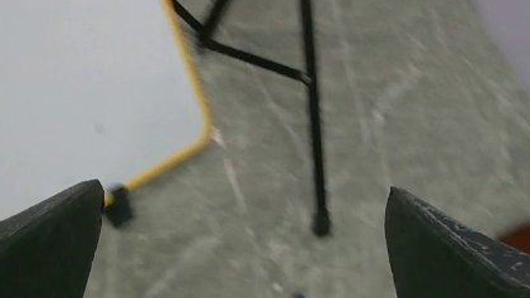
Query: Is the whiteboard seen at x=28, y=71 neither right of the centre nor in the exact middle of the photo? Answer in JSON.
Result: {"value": "yes"}
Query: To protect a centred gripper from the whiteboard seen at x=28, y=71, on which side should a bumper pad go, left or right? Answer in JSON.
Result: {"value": "left"}
